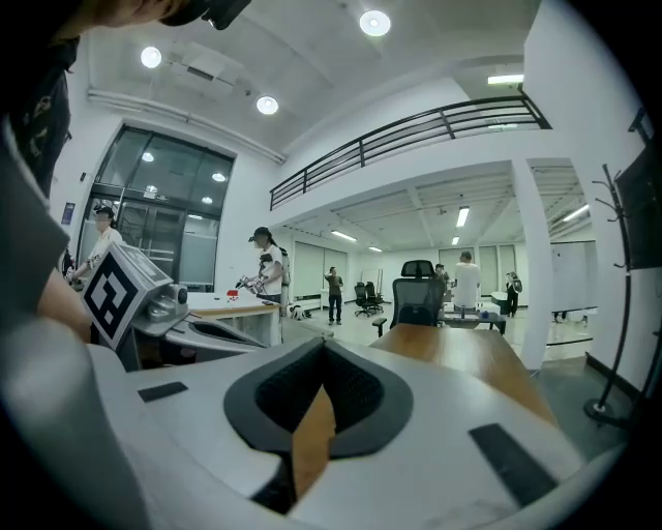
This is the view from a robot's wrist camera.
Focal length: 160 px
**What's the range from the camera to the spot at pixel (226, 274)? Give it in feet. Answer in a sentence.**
That's 11.5 feet.

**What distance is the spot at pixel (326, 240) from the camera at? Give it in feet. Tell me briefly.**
Close to 20.2 feet.

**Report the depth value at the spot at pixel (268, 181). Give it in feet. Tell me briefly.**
Approximately 14.0 feet.

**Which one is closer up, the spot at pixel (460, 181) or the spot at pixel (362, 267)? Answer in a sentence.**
The nearer one is the spot at pixel (460, 181).

